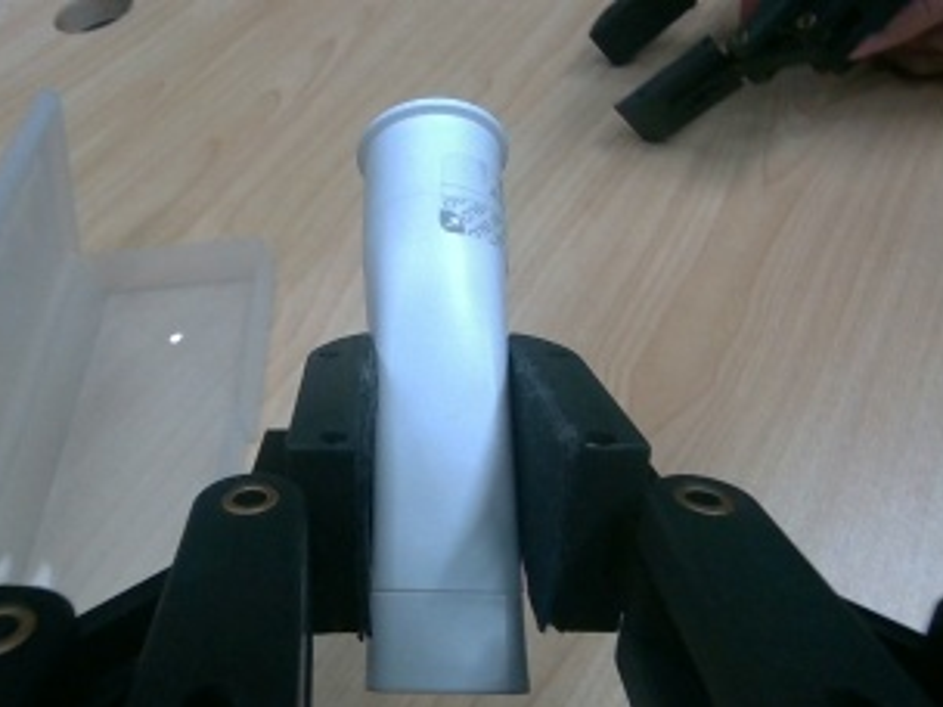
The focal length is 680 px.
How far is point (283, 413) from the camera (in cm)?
22.2
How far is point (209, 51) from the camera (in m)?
0.37
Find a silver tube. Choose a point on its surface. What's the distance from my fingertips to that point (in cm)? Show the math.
Where the fingertips would meet: at (433, 417), depth: about 11.4 cm
Silver tube: at (438, 386), depth: about 9.5 cm
Forward = object depth - fingertip depth = 9.5 - 11.4 = -1.9 cm
Right of the fingertips: about -0.1 cm
Down from the fingertips: about -0.6 cm
Total distance = sqrt(forward^2 + right^2 + down^2) = sqrt((-1.9)^2 + (-0.1)^2 + (-0.6)^2) = 2.0 cm
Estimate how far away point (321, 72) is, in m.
0.34
